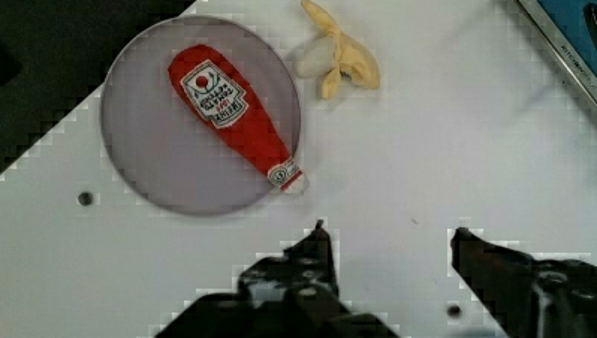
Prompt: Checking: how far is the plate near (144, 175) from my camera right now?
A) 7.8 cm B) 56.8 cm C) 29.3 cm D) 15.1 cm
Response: B) 56.8 cm

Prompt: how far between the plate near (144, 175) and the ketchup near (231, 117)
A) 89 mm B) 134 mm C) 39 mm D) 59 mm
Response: B) 134 mm

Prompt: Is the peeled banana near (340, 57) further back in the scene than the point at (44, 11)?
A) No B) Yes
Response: A) No

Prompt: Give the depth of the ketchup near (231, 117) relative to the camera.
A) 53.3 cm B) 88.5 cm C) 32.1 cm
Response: A) 53.3 cm

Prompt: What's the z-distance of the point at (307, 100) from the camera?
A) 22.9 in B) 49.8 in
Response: A) 22.9 in

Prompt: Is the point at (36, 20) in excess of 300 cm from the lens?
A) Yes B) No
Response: B) No

